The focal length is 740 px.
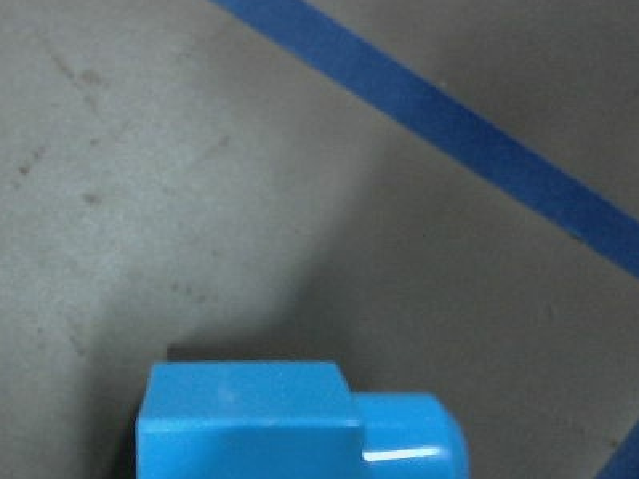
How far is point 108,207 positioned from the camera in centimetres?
15.0

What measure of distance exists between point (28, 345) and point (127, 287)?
0.025 metres

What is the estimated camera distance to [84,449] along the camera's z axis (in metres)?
0.159

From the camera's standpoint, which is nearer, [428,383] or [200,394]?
[200,394]

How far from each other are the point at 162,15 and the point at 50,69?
0.082 feet

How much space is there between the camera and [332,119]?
0.499ft

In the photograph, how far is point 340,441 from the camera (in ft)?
0.394

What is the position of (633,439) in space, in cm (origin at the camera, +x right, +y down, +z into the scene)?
(6.9, 4.5, 17.1)

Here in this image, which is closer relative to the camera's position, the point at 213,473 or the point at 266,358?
the point at 213,473

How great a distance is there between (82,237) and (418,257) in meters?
0.071

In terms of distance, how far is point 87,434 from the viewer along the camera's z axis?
15.8 cm

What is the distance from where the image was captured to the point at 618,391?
16.9 cm

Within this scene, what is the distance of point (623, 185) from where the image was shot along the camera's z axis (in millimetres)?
161

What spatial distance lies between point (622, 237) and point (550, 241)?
0.050 feet

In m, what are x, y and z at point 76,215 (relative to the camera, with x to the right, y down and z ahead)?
(-0.050, -0.005, 0.150)

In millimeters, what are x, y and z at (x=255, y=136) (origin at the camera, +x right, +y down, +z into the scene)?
(-13, -21, 151)

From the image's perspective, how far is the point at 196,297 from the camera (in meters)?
0.156

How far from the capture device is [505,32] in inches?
6.00

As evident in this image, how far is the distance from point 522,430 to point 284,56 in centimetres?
9.6

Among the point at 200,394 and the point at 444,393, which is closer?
the point at 200,394
